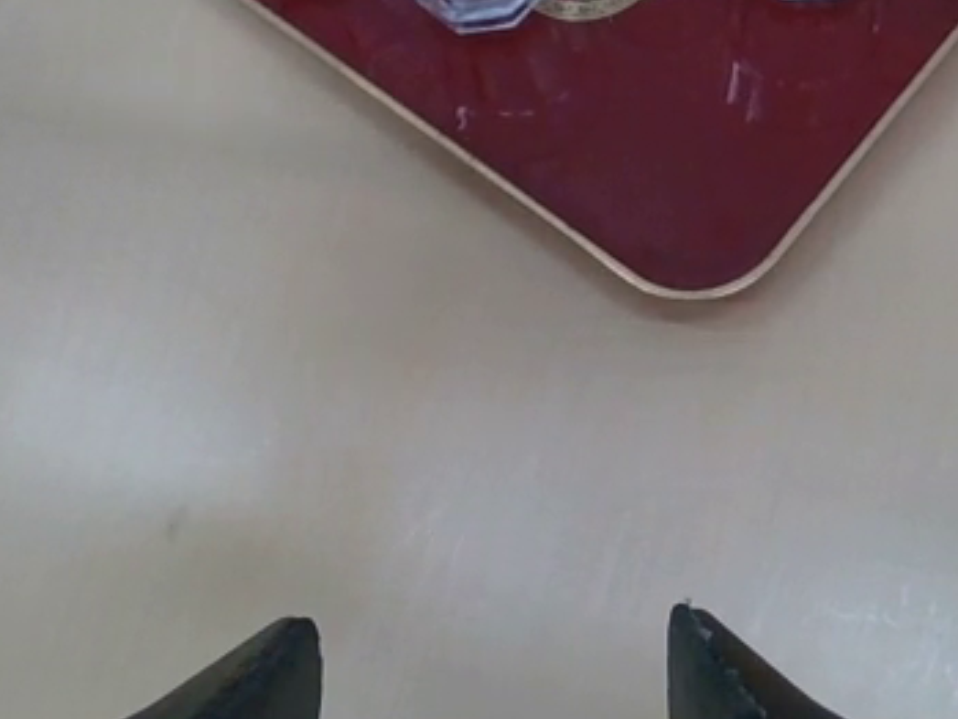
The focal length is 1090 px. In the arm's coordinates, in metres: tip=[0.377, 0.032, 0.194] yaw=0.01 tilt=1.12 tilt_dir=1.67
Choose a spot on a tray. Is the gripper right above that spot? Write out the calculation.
Tray: pixel (673, 113)
Where the gripper would land: (618, 701)
Error right in the picture ≈ 0.024 m
Error up in the picture ≈ 0.174 m
Picture right, in the arm's axes = (cos(yaw), sin(yaw)) = (cos(0.01), sin(0.01)) = (1.000, 0.010)
Picture up, in the arm's axes = (-sin(yaw), cos(yaw)) = (-0.010, 1.000)
Move = error right × picture right + error up × picture up = 0.024 × (1.000, 0.010) + 0.174 × (-0.010, 1.000) = (0.022, 0.174) m
Goal = tip + move = (0.377, 0.032) + (0.022, 0.174) = (0.399, 0.206) m
Length of the move = √(0.022² + 0.174²) = 0.175 m
Lined up (within 0.02 m)? 0.175 ≥ 0.02, so no
